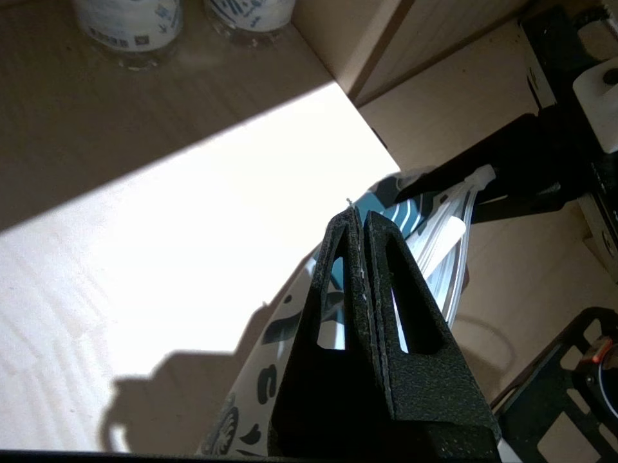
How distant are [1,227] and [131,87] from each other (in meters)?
0.125

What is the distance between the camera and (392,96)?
1.480 metres

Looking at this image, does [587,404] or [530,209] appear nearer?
[530,209]

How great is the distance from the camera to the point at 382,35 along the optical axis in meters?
0.294

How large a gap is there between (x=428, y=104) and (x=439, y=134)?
0.123 meters

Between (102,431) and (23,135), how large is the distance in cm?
18.9

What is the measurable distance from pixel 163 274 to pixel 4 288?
85mm

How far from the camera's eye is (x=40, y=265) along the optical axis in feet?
0.825

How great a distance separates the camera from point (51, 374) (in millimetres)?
236

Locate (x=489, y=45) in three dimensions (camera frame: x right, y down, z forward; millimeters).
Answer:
(735, -755, 1677)

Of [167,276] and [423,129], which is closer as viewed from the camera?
[167,276]

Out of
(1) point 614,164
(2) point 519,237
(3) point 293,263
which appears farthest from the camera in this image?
(2) point 519,237

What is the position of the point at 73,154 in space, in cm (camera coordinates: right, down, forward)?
(-15.2, -5.0, 27.7)

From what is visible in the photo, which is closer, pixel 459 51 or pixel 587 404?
pixel 587 404

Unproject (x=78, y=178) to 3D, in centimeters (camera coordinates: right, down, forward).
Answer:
(-14.7, -3.4, 27.3)

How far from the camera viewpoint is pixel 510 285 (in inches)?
50.17

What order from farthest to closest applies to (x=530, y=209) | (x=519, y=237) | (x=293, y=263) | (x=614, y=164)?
(x=519, y=237)
(x=293, y=263)
(x=530, y=209)
(x=614, y=164)

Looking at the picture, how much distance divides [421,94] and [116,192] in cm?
142.5

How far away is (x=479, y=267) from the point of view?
1261 mm

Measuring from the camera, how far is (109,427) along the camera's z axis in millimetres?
235

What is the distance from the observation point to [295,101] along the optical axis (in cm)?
33.6

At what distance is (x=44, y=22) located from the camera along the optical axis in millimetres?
302

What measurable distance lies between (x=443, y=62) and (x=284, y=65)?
143.8 cm
